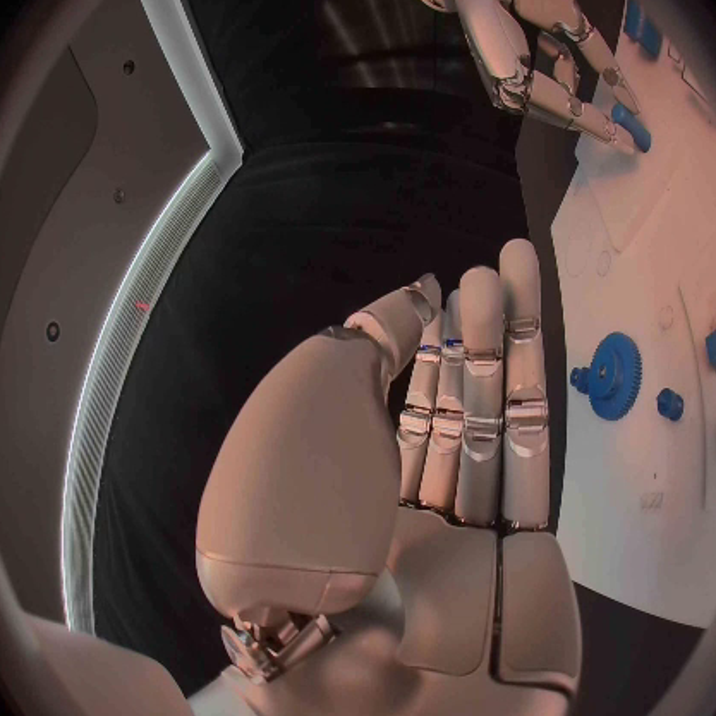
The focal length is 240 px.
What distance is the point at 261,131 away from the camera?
121.4 centimetres

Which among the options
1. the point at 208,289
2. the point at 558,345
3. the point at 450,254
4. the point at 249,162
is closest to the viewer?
the point at 558,345

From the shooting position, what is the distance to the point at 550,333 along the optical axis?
0.948 feet

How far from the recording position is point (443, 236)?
2.539 ft

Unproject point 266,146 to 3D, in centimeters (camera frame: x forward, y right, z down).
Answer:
(130.4, -63.5, -115.8)

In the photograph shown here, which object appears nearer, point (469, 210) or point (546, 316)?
point (546, 316)

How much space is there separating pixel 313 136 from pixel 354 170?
0.467m

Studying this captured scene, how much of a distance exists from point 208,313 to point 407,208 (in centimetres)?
91.7

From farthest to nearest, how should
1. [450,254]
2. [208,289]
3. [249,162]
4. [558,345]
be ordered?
[249,162] > [208,289] > [450,254] > [558,345]

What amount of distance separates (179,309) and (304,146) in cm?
101.5

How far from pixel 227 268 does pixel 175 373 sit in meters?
0.451

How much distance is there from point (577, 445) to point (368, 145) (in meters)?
1.314

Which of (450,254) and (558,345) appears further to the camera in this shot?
(450,254)

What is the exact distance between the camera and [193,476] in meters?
0.710

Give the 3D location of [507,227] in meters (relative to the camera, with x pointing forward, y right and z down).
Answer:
(0.736, 0.566, -0.410)

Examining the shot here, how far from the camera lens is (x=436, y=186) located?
2.812 ft

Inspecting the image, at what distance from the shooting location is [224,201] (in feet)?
3.989

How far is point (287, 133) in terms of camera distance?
1.189 metres

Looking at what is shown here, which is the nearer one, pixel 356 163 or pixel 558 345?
pixel 558 345

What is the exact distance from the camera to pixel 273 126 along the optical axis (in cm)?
116.7

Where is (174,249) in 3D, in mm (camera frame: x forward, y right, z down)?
(1117, -1112, -529)

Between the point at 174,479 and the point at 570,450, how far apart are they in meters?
1.155

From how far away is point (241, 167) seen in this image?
4.343 feet
